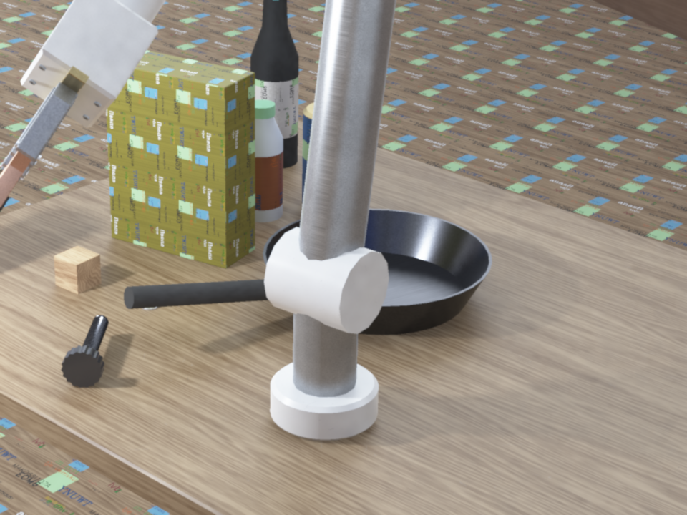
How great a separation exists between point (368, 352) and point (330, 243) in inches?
9.22

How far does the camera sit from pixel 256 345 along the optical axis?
1529mm

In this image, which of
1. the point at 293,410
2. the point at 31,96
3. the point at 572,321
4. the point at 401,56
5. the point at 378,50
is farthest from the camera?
the point at 401,56

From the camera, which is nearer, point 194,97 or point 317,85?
point 317,85

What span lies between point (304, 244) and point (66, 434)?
279 millimetres

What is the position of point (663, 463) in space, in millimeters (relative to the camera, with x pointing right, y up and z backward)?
(279, -180, -1352)

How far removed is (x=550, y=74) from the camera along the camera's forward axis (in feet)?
16.56

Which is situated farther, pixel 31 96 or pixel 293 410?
pixel 31 96

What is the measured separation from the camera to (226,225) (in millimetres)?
1664

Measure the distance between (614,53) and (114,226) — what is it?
12.404 ft

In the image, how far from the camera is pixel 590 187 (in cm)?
418.1

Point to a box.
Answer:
[184, 159]

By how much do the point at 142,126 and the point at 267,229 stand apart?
0.670 ft

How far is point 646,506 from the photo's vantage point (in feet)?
4.24

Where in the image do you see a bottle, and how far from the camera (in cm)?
[268, 164], 177.2 cm

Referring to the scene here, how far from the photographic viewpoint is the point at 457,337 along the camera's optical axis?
5.099ft

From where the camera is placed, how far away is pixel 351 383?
138.2 cm

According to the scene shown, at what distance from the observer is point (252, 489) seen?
1301 millimetres

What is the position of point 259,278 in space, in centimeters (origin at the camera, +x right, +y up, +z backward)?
(-9.0, -2.3, -166.6)
